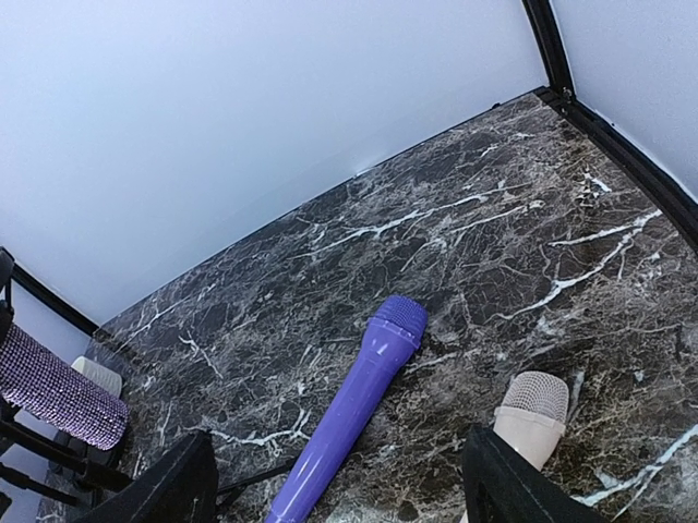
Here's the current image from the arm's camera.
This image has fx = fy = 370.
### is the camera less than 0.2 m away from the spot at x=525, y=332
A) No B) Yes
A

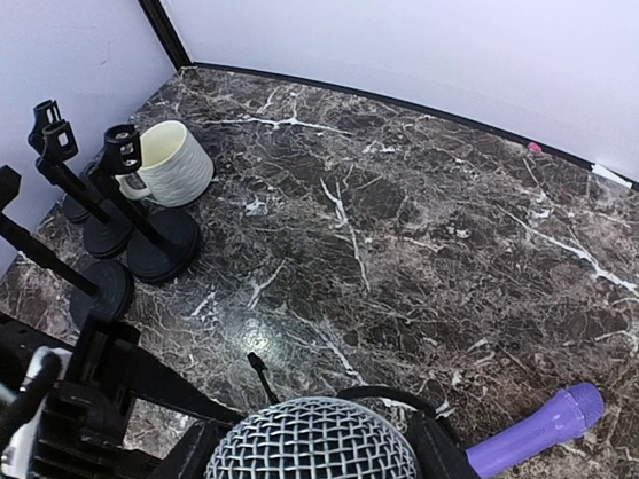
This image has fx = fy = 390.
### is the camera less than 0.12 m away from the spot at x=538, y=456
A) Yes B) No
B

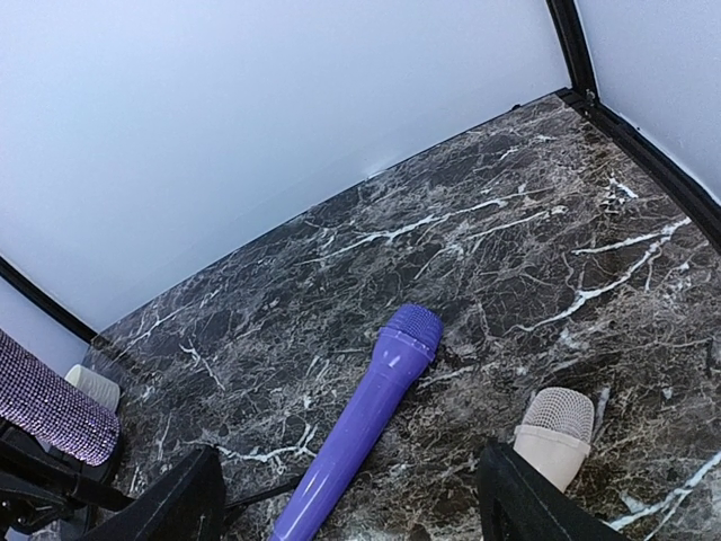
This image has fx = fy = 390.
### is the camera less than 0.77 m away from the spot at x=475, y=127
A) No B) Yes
B

